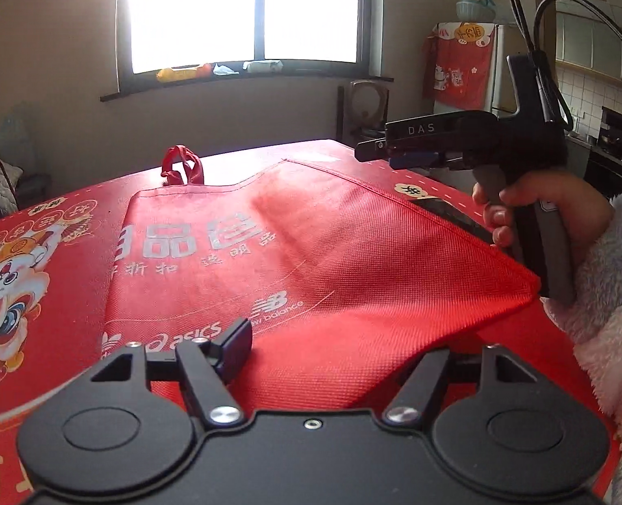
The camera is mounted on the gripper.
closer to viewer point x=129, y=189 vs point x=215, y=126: Point x=129, y=189
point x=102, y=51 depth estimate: 33.2 in
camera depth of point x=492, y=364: 3.0 in
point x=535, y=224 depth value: 6.3 in
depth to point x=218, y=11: 42.8 in
